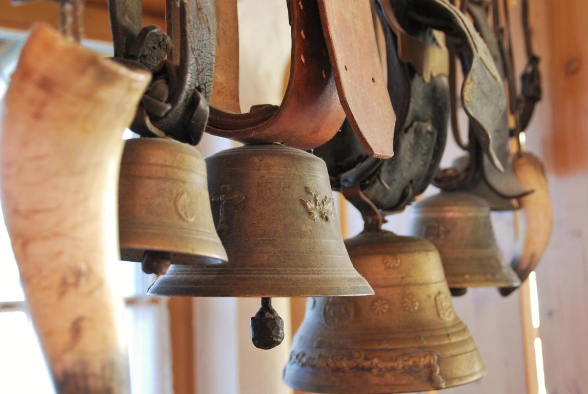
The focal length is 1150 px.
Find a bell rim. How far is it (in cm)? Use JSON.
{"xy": [268, 294], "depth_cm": 85.5}
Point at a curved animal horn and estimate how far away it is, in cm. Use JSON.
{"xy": [531, 217], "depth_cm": 137.8}
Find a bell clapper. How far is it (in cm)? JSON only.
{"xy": [267, 326], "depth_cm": 91.2}
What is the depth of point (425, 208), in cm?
129.3
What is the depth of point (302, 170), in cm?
92.4
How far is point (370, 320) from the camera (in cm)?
109.0
